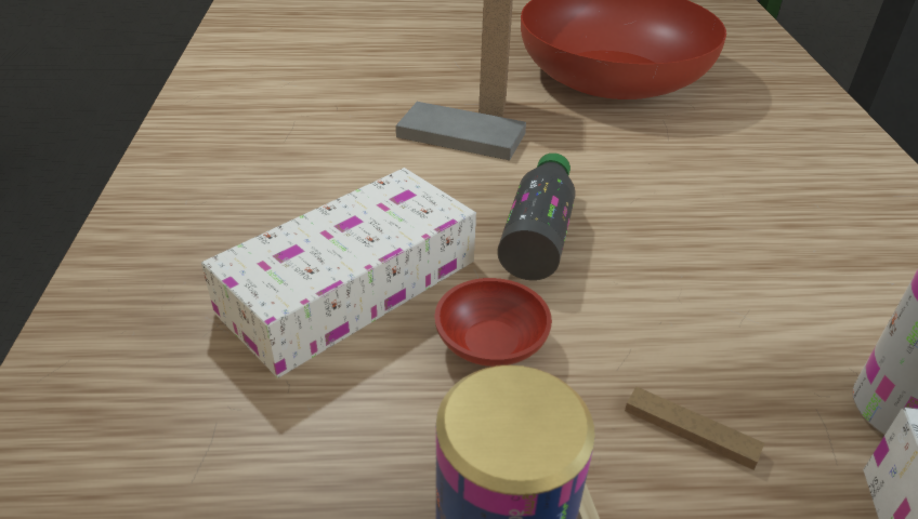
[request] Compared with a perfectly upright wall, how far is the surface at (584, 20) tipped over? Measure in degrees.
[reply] 40
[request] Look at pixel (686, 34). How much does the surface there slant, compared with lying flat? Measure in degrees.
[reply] 56
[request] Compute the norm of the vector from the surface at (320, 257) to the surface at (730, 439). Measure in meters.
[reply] 0.297
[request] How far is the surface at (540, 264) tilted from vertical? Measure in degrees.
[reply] 0
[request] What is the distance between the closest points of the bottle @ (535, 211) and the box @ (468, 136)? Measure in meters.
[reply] 0.051
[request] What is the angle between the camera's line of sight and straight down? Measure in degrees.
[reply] 50
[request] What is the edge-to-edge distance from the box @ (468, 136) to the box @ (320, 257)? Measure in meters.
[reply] 0.121
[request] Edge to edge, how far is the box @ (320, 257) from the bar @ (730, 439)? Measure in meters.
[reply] 0.172
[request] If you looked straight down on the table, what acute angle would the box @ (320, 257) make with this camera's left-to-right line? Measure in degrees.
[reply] 43
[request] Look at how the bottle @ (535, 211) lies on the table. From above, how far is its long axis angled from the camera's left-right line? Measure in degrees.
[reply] 76
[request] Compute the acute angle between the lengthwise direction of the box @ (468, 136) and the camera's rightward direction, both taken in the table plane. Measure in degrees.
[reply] 20
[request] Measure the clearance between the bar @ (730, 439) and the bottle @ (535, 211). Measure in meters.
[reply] 0.118
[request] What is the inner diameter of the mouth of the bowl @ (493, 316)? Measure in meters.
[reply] 0.075
